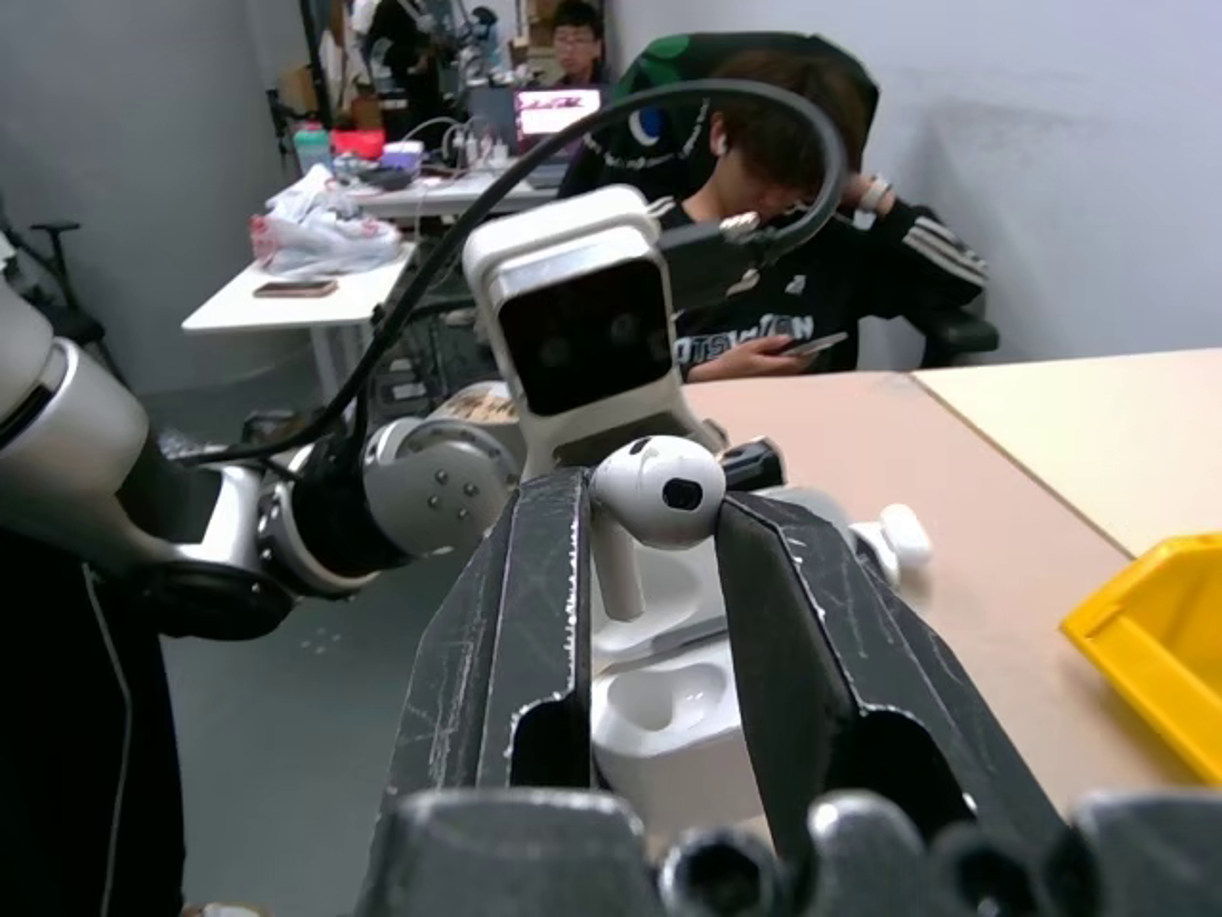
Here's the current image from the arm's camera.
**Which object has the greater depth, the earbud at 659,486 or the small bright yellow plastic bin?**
small bright yellow plastic bin

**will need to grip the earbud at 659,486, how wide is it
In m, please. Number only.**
0.017

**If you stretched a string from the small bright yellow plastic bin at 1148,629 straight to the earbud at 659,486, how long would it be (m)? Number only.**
0.356

